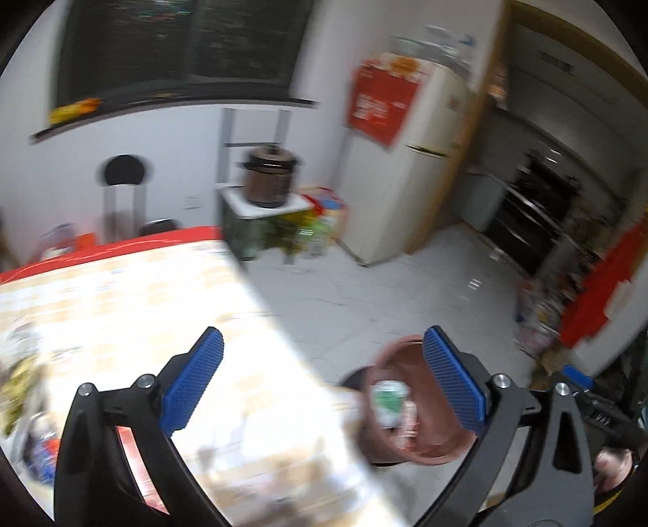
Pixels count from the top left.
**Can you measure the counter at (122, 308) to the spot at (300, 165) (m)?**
1.47

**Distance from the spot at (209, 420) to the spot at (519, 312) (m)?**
2.42

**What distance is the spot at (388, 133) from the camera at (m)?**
1.24

